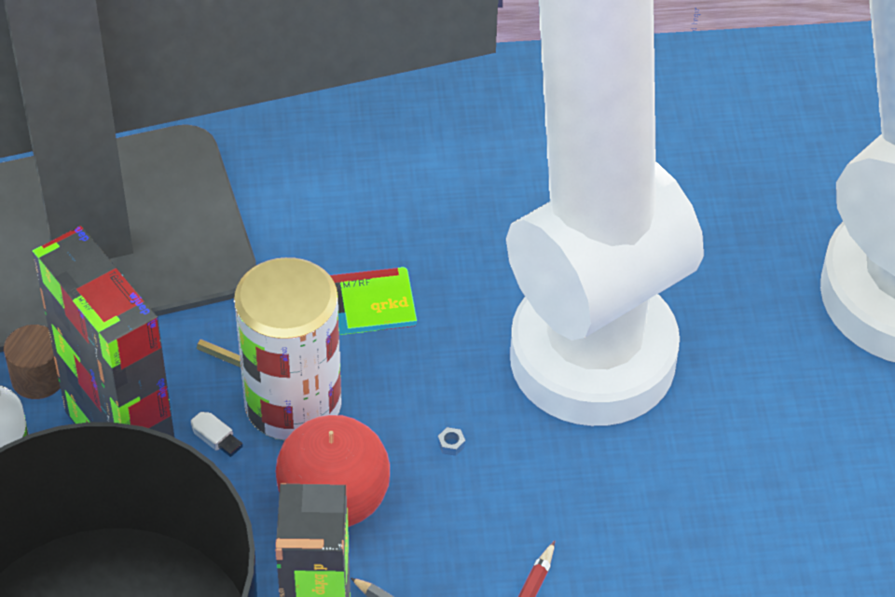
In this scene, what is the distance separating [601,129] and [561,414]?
24.9 cm

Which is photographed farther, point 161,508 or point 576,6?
point 161,508

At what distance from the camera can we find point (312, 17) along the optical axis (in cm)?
151.8

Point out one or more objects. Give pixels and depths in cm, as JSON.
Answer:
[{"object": "box", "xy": [102, 337], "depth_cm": 135.5}, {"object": "USB stick", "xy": [215, 434], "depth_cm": 150.9}]

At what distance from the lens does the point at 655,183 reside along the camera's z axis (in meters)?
1.445

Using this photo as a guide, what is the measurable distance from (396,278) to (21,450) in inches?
13.27

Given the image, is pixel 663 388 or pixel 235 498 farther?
pixel 663 388

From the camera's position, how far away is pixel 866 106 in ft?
5.643

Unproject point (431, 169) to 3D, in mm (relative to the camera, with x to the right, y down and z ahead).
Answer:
(-12, -96, 1674)

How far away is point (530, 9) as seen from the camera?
6.540ft

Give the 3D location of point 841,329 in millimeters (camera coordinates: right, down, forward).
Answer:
(277, 22, 1577)

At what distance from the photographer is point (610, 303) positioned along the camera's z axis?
4.687ft

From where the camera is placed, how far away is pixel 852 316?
155.6 centimetres

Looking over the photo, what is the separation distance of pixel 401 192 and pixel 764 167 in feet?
0.896

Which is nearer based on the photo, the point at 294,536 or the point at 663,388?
the point at 294,536

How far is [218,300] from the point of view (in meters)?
1.588

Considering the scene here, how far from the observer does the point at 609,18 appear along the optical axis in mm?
1295

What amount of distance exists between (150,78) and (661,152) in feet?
1.319
